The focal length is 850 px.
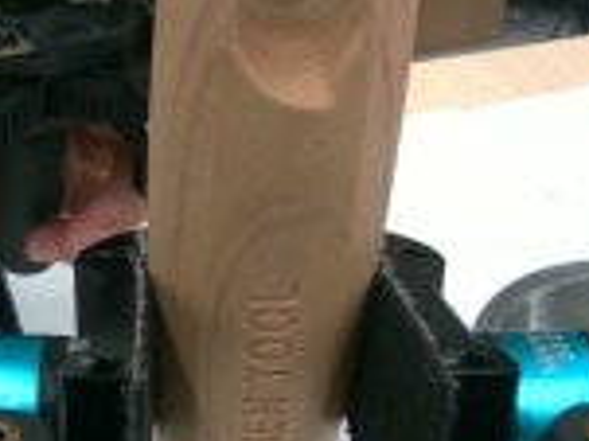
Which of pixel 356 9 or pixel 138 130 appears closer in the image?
pixel 356 9

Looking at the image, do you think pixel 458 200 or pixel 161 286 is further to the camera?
pixel 458 200

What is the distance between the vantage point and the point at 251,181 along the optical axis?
0.267 feet

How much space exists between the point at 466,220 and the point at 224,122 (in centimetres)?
38.2

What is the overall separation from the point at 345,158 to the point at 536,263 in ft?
1.172

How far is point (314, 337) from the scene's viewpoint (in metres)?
0.093

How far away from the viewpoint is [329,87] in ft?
0.258

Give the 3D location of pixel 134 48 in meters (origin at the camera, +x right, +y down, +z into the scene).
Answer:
(-0.042, -0.044, 0.219)

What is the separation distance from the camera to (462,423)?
77 mm

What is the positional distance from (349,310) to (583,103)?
1.599 ft

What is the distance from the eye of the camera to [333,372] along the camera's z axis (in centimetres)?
9.9

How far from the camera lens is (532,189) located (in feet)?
1.548

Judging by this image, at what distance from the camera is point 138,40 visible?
220mm

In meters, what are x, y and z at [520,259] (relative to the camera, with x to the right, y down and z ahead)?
(0.105, 0.019, 0.423)

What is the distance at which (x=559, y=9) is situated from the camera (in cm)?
220.5

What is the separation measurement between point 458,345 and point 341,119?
0.023m

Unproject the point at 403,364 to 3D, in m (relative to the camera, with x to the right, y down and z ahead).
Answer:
(0.011, 0.015, 0.087)

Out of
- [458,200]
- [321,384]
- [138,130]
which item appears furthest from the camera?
[458,200]

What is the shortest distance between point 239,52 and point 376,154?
0.68 inches

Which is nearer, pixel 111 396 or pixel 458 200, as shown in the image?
pixel 111 396

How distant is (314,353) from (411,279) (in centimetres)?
1.3

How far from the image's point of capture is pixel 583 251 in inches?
16.91

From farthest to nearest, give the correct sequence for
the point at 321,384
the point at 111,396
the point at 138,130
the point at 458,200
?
1. the point at 458,200
2. the point at 138,130
3. the point at 321,384
4. the point at 111,396
